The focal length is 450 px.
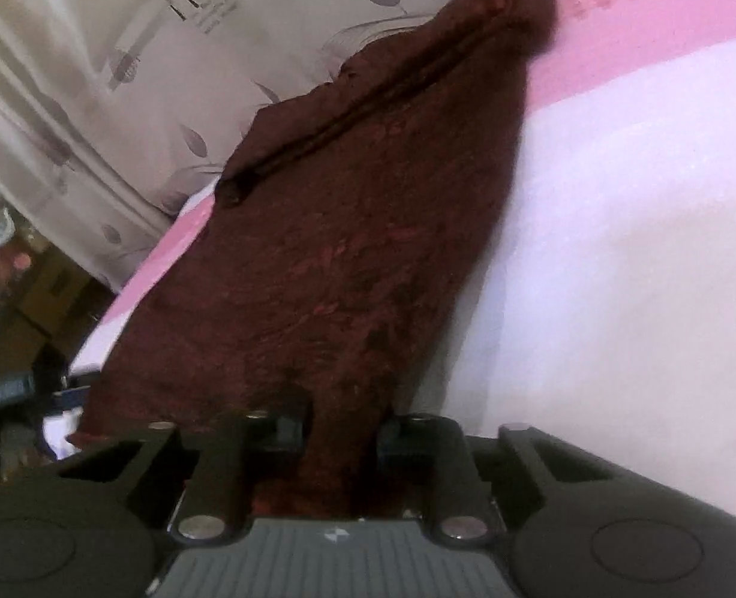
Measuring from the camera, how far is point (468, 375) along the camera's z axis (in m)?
0.160

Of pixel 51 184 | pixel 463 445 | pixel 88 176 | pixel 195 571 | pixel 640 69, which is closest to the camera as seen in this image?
pixel 195 571

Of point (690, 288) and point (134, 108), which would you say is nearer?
point (690, 288)

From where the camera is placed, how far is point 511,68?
0.285 m

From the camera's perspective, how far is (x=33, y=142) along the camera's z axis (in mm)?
799

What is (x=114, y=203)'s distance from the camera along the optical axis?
926 millimetres

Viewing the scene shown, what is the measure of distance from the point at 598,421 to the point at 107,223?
1247 millimetres

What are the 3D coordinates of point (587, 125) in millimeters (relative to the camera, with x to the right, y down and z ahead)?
(118, -91, 204)

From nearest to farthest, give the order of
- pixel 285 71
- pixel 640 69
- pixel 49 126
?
pixel 640 69, pixel 285 71, pixel 49 126

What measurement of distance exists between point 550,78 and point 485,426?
0.792 feet

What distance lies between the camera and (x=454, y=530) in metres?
0.056

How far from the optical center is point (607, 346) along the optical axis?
127 millimetres

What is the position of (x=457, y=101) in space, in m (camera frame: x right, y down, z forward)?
(0.065, -0.139, 0.288)

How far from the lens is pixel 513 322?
162mm

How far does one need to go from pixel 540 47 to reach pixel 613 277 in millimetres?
254

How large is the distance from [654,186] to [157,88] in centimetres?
86.0

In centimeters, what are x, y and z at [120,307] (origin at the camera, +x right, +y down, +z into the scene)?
(-43.8, 1.6, 70.3)

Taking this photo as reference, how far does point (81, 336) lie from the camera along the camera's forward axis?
1136 mm

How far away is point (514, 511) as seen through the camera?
2.74 inches

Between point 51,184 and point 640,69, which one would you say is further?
point 51,184

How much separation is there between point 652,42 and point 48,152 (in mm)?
1134

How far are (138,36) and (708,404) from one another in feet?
2.960

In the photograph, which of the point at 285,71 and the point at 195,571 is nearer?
the point at 195,571
